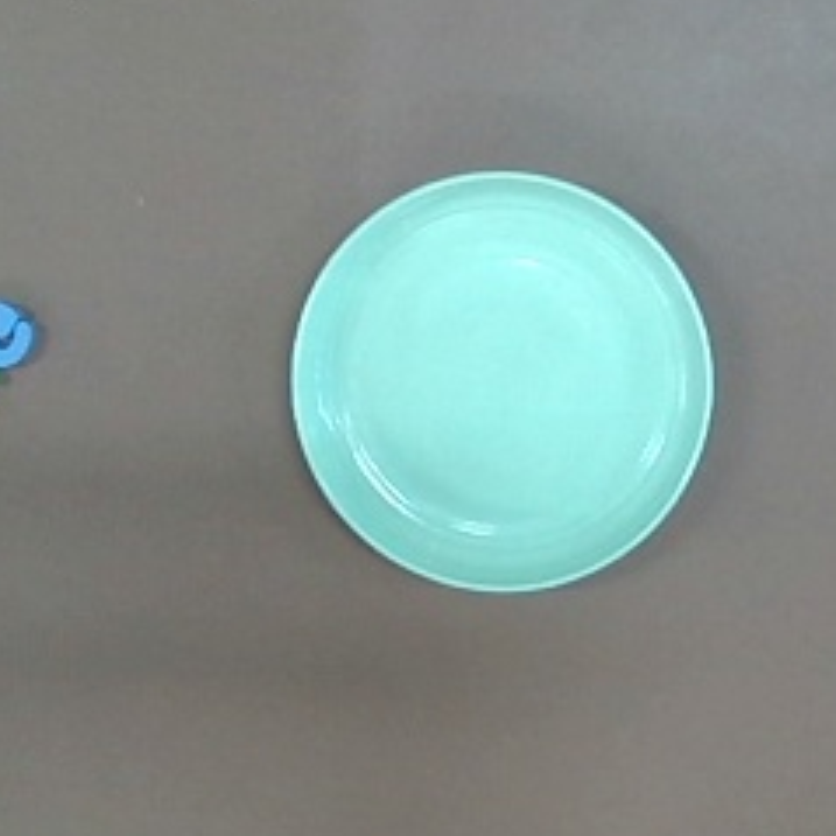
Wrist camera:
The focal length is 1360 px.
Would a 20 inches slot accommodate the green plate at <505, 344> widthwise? Yes.
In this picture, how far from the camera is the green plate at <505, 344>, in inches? 25.8 inches.
